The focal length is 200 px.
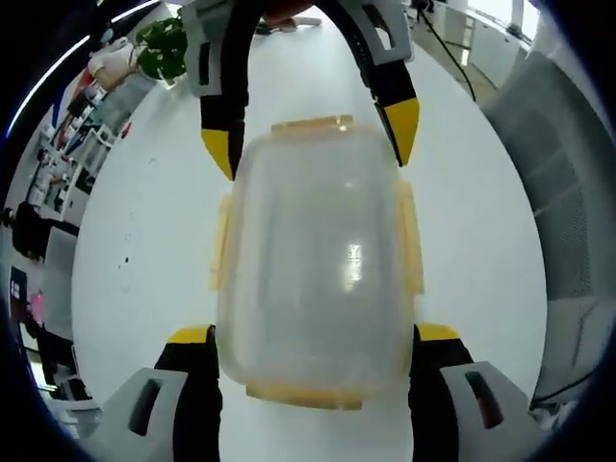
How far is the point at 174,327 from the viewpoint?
0.186 m

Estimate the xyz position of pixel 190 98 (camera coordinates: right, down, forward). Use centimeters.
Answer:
(-31.5, -34.2, 36.8)

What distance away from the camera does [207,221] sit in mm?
219

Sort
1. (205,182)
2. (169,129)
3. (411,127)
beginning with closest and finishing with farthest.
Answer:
(411,127) → (205,182) → (169,129)

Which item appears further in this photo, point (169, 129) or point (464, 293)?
point (169, 129)

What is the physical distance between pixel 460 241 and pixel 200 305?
0.889ft

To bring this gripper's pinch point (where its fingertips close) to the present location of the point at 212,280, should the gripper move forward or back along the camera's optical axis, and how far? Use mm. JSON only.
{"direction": "forward", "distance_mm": 70}

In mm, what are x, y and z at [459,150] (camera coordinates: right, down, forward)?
(173, -96, 181)

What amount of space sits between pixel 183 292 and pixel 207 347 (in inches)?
6.50

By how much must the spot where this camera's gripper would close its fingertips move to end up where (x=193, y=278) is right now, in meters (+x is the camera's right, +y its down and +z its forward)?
(-0.133, 0.002, 0.075)

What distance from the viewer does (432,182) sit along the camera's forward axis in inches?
6.99

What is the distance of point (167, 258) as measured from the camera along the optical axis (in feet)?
0.713

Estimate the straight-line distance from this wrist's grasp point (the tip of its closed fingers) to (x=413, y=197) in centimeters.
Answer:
13.9

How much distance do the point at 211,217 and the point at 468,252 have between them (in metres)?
0.276

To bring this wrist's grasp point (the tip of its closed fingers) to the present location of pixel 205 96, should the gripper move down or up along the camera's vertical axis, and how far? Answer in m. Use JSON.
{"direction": "up", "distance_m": 0.130}

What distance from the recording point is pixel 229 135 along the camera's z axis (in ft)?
0.361

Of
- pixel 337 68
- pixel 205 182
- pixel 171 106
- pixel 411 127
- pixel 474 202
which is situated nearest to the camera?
pixel 411 127

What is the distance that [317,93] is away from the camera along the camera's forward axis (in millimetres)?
254

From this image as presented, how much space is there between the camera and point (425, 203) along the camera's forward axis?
173 millimetres

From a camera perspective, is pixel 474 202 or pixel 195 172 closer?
pixel 474 202

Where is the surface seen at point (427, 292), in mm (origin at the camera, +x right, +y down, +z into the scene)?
(97, 51, 149)

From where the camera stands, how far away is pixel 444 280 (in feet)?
0.487

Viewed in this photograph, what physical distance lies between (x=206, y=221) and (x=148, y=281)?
13.6cm

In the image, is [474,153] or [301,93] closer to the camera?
[474,153]

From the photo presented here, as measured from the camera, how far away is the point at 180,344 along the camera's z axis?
2.73 inches

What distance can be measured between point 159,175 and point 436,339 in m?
0.423

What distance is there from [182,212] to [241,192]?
0.121m
